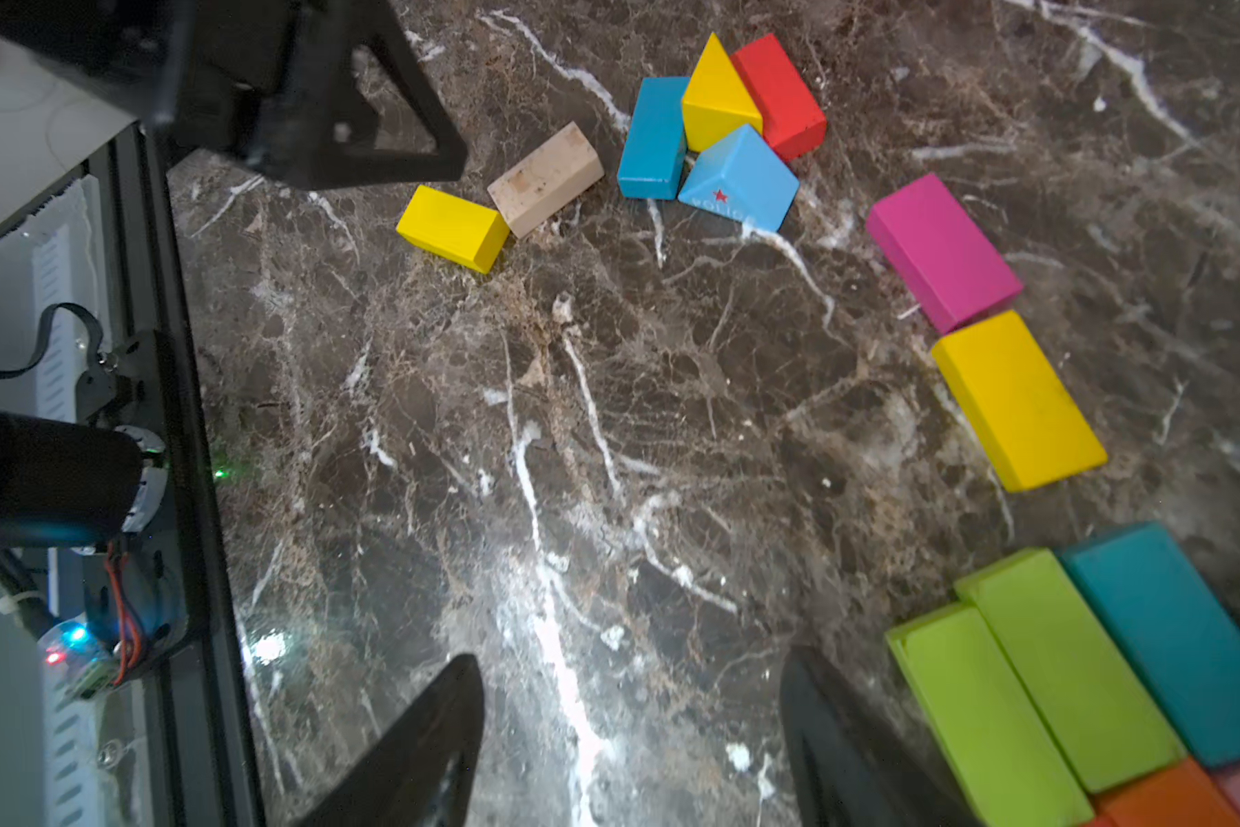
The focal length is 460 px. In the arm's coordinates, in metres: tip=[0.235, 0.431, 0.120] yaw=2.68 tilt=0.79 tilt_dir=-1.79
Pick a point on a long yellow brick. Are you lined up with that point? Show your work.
Long yellow brick: at (1017, 400)
Where the gripper would land if lowered straight down: (694, 618)
Error right in the image ≈ 0.123 m
Error up in the image ≈ 0.076 m
Image right, in the arm's axes = (cos(yaw), sin(yaw)) = (cos(2.68), sin(2.68)) = (-0.895, 0.445)
Image up, in the arm's axes = (-sin(yaw), cos(yaw)) = (-0.445, -0.895)
Move = error right * image right + error up * image up = 0.123 * (-0.895, 0.445) + 0.076 * (-0.445, -0.895) = (-0.144, -0.013) m
Goal = tip + move = (0.235, 0.431) + (-0.144, -0.013) = (0.091, 0.418) m
Length of the move = sqrt((-0.144)^2 + (-0.013)^2) = 0.145 m
Lined up (within 0.02 m)? 0.145 >= 0.02, so no
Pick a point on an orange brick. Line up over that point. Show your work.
Orange brick: at (1172, 798)
Where the gripper would land if lowered straight down: (694, 618)
Error right in the image ≈ 0.141 m
Error up in the image ≈ -0.039 m
Image right, in the arm's axes = (cos(yaw), sin(yaw)) = (cos(2.68), sin(2.68)) = (-0.895, 0.445)
Image up, in the arm's axes = (-sin(yaw), cos(yaw)) = (-0.445, -0.895)
Move = error right * image right + error up * image up = 0.141 * (-0.895, 0.445) + (-0.039) * (-0.445, -0.895) = (-0.109, 0.098) m
Goal = tip + move = (0.235, 0.431) + (-0.109, 0.098) = (0.126, 0.529) m
Length of the move = sqrt((-0.109)^2 + 0.098^2) = 0.147 m
Lined up before moving (within 0.02 m)? 0.147 >= 0.02, so no
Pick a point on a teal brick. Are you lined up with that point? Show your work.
Teal brick: at (1179, 638)
Where the gripper would land if lowered straight down: (694, 618)
Error right in the image ≈ 0.153 m
Error up in the image ≈ 0.001 m
Image right, in the arm's axes = (cos(yaw), sin(yaw)) = (cos(2.68), sin(2.68)) = (-0.895, 0.445)
Image up, in the arm's axes = (-sin(yaw), cos(yaw)) = (-0.445, -0.895)
Move = error right * image right + error up * image up = 0.153 * (-0.895, 0.445) + 0.001 * (-0.445, -0.895) = (-0.137, 0.067) m
Goal = tip + move = (0.235, 0.431) + (-0.137, 0.067) = (0.098, 0.498) m
Length of the move = sqrt((-0.137)^2 + 0.067^2) = 0.153 m
Lined up (within 0.02 m)? 0.153 >= 0.02, so no
